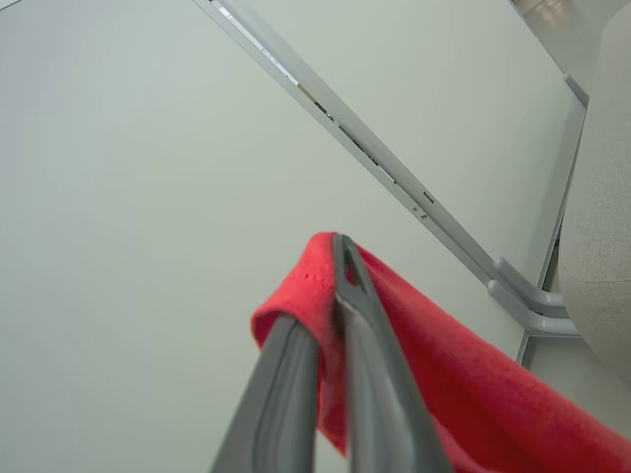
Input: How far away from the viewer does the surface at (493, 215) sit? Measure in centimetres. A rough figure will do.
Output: approximately 79 centimetres
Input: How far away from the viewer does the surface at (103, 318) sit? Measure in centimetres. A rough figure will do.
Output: approximately 42 centimetres
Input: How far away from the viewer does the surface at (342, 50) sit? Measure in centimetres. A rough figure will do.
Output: approximately 68 centimetres
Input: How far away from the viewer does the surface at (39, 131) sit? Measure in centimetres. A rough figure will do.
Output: approximately 44 centimetres
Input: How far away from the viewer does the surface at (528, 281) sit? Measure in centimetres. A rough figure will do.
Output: approximately 77 centimetres
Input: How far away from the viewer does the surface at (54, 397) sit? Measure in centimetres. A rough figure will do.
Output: approximately 38 centimetres
